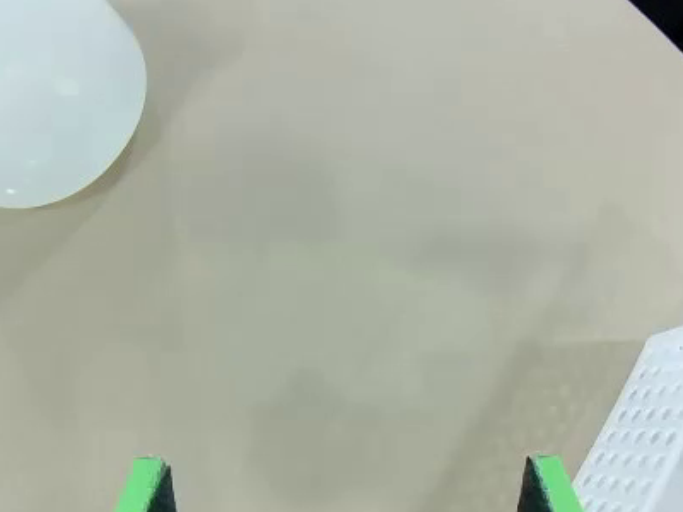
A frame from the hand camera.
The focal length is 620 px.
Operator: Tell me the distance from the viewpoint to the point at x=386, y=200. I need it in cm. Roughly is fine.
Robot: ~28 cm
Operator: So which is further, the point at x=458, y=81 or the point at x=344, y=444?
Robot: The point at x=458, y=81
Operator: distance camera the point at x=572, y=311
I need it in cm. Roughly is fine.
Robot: ~29 cm
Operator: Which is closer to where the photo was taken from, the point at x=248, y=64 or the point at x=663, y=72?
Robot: The point at x=248, y=64
